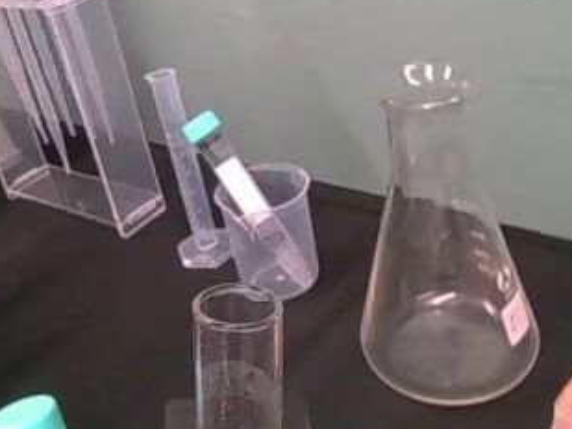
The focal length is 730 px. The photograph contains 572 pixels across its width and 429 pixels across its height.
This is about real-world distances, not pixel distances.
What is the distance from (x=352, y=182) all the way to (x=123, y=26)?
0.411 meters

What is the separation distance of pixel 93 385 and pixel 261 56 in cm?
57.2

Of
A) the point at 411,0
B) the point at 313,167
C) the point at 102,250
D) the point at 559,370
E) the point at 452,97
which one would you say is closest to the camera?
the point at 452,97

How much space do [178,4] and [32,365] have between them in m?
0.627

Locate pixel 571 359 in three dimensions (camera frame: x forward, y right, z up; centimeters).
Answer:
(37.5, 13.5, -6.9)

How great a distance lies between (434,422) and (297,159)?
61.7 cm

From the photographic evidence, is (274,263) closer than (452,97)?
No

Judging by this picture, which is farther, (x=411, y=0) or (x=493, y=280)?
(x=411, y=0)

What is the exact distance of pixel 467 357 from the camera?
0.353m

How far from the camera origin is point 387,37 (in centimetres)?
76.7

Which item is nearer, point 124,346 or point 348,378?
point 348,378

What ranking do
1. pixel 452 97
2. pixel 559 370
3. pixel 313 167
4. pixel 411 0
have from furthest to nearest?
pixel 313 167, pixel 411 0, pixel 559 370, pixel 452 97

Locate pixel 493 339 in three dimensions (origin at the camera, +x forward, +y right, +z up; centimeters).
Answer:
(34.9, 9.2, -5.6)

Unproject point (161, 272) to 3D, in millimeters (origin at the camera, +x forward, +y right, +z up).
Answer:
(485, -83, -39)

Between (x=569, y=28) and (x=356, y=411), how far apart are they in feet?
1.433

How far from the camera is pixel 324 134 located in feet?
2.934

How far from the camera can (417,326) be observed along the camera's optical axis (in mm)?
355

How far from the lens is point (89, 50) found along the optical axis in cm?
46.9

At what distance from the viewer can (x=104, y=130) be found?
1.613ft

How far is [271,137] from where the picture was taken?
0.958 meters

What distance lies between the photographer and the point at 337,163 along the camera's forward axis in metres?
0.907

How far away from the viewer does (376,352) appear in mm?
372

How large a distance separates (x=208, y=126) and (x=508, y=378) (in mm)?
202
